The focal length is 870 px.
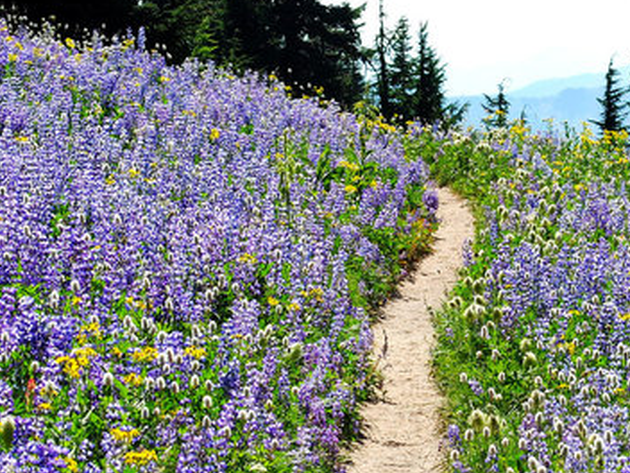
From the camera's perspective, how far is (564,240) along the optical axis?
12.1 m

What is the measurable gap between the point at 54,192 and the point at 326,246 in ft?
11.5

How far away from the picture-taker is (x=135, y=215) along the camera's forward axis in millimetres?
8849

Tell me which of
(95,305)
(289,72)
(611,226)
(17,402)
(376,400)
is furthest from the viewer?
(289,72)

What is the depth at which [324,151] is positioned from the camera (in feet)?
51.5

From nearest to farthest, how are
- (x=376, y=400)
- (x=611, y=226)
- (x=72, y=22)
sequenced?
(x=376, y=400)
(x=611, y=226)
(x=72, y=22)

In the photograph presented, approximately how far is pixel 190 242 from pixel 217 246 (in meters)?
0.41

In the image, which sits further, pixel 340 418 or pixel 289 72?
pixel 289 72

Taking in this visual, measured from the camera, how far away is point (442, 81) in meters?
54.3

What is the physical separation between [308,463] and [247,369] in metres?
0.93

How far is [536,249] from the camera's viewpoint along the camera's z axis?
11370 millimetres

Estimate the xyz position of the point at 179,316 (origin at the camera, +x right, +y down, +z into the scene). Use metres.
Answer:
(-1.18, 0.70, 8.02)

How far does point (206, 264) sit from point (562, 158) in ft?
37.9

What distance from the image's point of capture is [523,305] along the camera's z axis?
33.0 feet

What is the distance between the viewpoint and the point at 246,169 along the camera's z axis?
12.1 meters

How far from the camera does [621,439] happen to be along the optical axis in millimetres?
6605

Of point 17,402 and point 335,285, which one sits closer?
point 17,402

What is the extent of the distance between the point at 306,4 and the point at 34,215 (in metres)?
37.4

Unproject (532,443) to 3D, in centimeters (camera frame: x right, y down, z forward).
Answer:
(175, 166, 701)

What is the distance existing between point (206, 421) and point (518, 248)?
270 inches

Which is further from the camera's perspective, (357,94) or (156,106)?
(357,94)

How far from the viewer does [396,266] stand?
13578 millimetres

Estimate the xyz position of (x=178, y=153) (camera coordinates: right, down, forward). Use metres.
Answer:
(-1.82, -1.13, 11.97)
